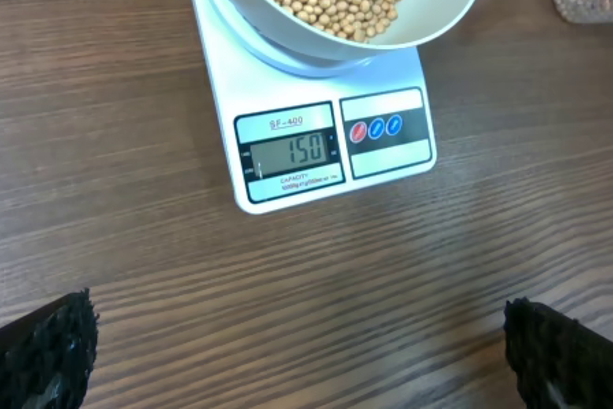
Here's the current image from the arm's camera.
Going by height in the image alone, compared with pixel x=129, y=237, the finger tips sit lower.
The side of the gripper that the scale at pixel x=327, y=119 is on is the right.
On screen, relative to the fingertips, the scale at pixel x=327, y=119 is higher.
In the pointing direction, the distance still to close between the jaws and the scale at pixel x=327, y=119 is 206 millimetres.
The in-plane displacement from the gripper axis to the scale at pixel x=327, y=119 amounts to 10 millimetres to the right and 31 millimetres down.
